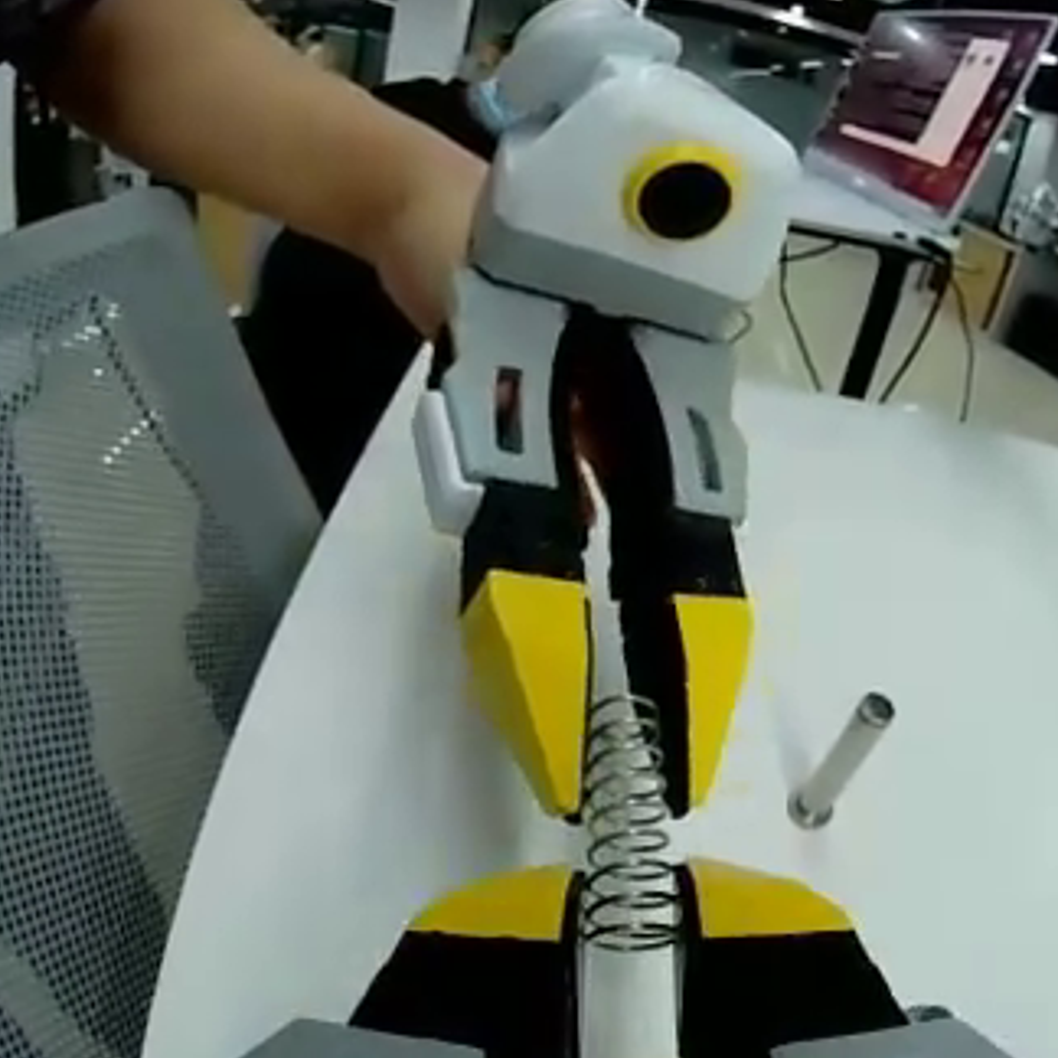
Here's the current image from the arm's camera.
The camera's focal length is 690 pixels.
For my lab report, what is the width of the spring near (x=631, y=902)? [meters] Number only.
0.016
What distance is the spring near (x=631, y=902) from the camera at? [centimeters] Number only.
12.0
